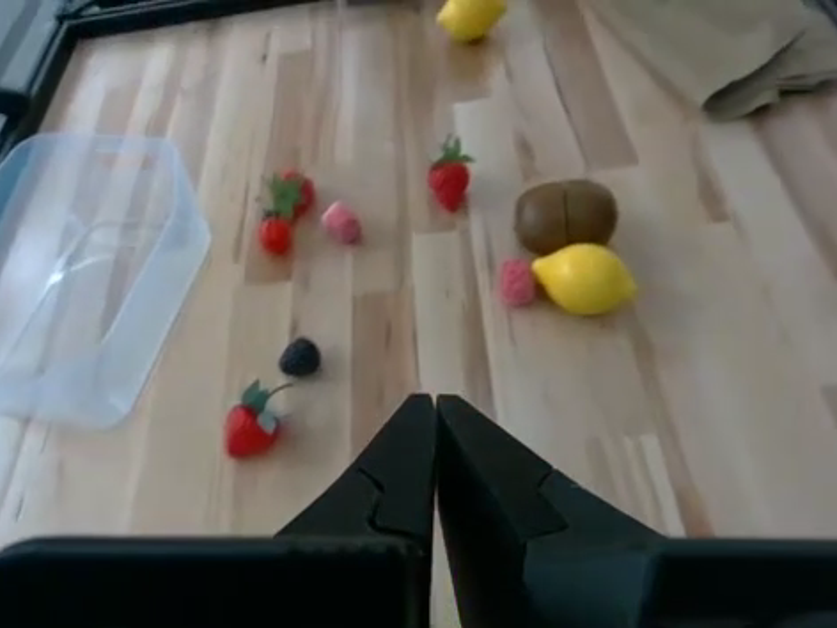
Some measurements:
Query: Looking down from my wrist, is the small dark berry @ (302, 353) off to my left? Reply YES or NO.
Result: YES
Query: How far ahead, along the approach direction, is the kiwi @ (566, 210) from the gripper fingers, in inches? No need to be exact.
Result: ~10 in
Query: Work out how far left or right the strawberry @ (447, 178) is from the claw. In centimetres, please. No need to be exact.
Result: 3 cm right
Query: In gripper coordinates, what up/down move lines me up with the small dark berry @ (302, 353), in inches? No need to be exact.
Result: 3 in down
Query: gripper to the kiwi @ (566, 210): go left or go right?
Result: right
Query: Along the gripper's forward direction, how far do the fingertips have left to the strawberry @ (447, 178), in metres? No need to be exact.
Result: ~0.32 m
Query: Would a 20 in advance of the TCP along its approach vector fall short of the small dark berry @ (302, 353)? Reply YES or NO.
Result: NO
